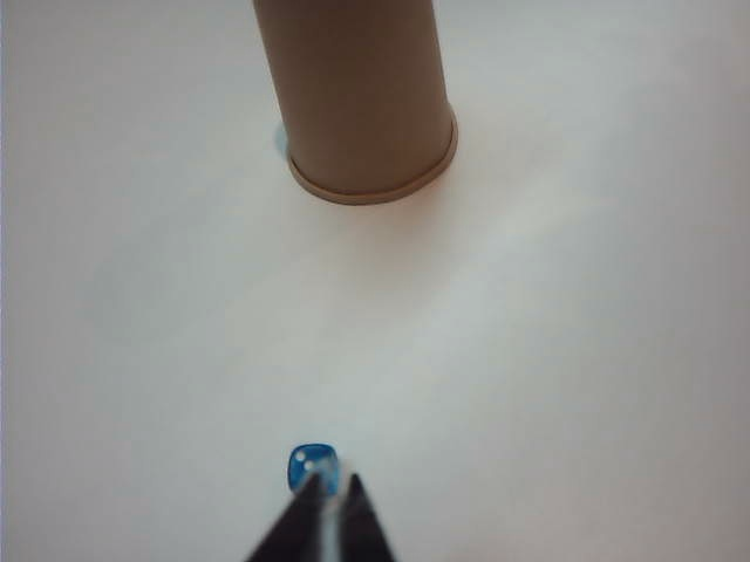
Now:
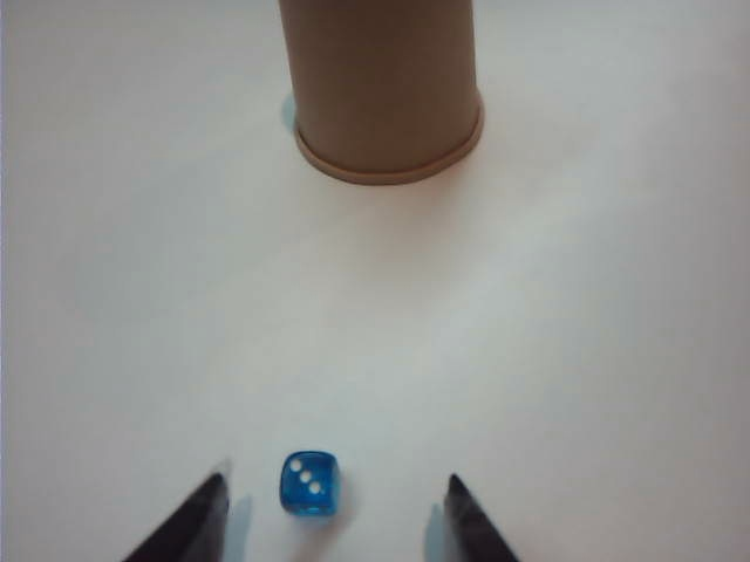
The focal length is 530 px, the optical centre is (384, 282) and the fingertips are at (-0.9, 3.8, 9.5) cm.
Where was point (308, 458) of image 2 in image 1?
[310, 450]
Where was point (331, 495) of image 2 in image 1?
[330, 480]
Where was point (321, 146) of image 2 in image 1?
[312, 172]
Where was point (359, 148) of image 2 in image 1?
[344, 171]
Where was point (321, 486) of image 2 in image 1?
[321, 473]
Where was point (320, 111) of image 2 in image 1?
[307, 139]
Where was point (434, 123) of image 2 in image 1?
[410, 148]
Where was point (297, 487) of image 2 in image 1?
[301, 474]
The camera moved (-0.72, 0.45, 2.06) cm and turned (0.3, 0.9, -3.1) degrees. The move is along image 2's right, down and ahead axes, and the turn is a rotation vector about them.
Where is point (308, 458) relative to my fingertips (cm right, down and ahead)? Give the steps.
Match in image 1: (310, 450)
Lens distortion: small
Corrected for the turn = (310, 450) rotated by (-0.3, -0.9, 3.1) degrees = (292, 449)
Disparity in x = 292 - 308 = -16 px
Pixels from centre = 292 - 384 = -92 px
Depth = (focal length * move right - pixels from centre * move ahead) / disparity = (530 * (-0.72) - (-92) * 2.06) / (-16) = (-381.6 - (-189.52)) / (-16) = -192.08 / (-16) = 12.0 cm
Right of the camera = (x - centre x) * depth / focal length = (308 - 384) * 12.0 / 530 = -1.7 cm
Down from the camera = (y - centre y) * depth / focal length = (458 - 282) * 12.0 / 530 = 4.0 cm
Offset = (right, down, depth) - fingertips = (-1.7, 4.0, 12.0) - (-0.9, 3.8, 9.5) = (-0.8, 0.2, 2.5) cm
If I closed now, would that point be between the fingertips? no
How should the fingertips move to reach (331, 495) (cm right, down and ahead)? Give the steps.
Match in image 1: (330, 480)
Lens distortion: small
Corrected for the turn = (330, 480) rotated by (-0.3, -0.9, 3.1) degrees = (311, 480)
Disparity in x = 311 - 331 = -20 px
Pixels from centre = 311 - 384 = -73 px
Depth = (focal length * move right - pixels from centre * move ahead) / disparity = (530 * (-0.72) - (-73) * 2.06) / (-20) = (-381.6 - (-150.38)) / (-20) = -231.22 / (-20) = 11.6 cm
Right of the camera = (x - centre x) * depth / focal length = (331 - 384) * 11.6 / 530 = -1.2 cm
Down from the camera = (y - centre y) * depth / focal length = (495 - 282) * 11.6 / 530 = 4.7 cm
Offset = (right, down, depth) - fingertips = (-1.2, 4.7, 11.6) - (-0.9, 3.8, 9.5) = (-0.3, 0.9, 2.1) cm
If I closed now, would that point be between the fingertips? maybe
